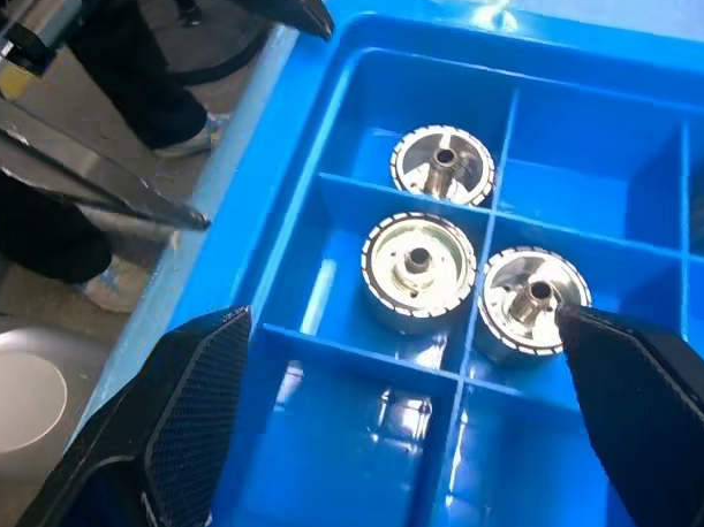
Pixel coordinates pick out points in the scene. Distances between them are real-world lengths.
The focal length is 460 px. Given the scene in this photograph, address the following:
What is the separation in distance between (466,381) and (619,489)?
51 millimetres

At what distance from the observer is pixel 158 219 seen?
0.410ft

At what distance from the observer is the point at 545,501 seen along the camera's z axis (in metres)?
0.143

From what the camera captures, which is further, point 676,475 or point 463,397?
point 463,397

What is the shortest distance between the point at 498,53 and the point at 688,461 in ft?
0.460

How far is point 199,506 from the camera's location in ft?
0.237

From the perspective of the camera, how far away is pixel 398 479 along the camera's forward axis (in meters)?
0.148

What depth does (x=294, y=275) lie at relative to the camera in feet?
0.497

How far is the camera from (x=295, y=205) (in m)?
0.147

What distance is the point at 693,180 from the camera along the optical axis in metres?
0.169

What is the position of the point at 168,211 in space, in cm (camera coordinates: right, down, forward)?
(-5.0, -1.4, 12.4)

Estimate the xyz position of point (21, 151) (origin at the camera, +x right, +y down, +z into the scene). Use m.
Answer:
(-0.088, -0.030, 0.120)

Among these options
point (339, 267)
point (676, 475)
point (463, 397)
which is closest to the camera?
point (676, 475)

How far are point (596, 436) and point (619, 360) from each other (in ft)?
0.057

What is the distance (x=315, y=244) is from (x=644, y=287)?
0.379 feet

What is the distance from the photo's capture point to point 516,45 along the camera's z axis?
0.507ft

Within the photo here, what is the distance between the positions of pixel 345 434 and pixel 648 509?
0.325 ft

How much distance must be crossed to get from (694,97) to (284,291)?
151 millimetres

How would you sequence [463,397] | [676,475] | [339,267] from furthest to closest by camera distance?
[339,267]
[463,397]
[676,475]

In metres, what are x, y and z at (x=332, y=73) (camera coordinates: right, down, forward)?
(-0.007, -0.067, 0.160)

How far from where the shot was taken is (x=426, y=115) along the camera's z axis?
0.187 metres

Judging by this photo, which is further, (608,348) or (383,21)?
(383,21)
